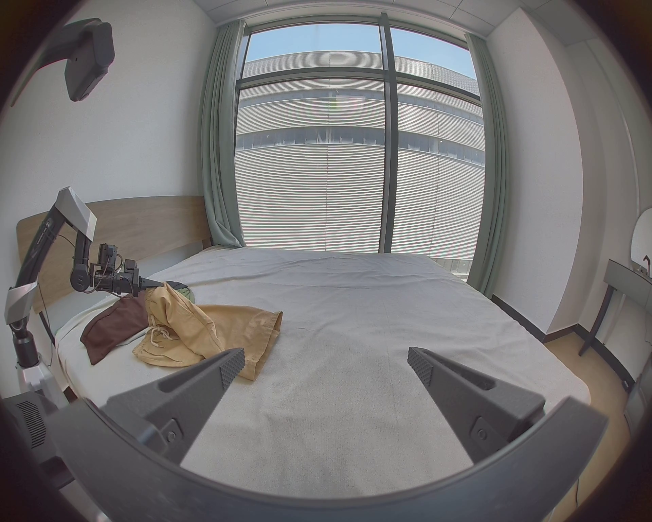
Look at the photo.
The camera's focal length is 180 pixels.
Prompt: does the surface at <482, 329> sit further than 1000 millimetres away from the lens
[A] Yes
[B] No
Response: [B] No

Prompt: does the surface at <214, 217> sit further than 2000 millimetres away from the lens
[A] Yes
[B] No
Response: [B] No

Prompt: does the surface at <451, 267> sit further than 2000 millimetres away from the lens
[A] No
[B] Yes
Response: [A] No

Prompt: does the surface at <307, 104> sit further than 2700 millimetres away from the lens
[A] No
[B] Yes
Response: [A] No

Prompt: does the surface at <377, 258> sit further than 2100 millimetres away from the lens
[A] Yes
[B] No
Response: [B] No

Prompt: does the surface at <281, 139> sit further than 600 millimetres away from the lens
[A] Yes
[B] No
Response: [A] Yes

